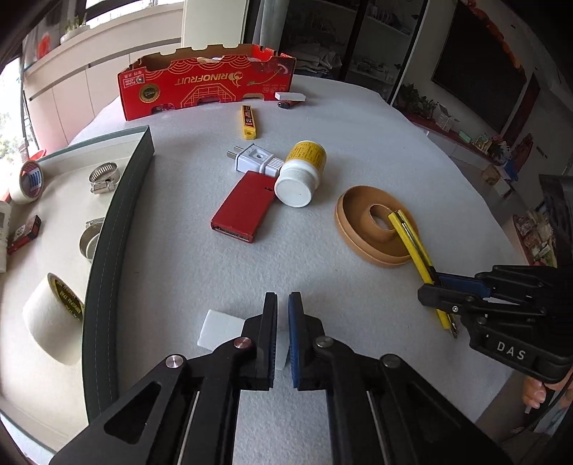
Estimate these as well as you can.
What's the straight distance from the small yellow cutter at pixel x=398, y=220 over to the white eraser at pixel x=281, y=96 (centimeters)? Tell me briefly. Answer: Roughly 28.7cm.
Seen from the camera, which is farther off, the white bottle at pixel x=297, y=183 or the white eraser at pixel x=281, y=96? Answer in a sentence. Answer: The white eraser is the more distant one.
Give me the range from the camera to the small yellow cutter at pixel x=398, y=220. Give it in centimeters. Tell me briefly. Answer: About 16.0cm from the camera.
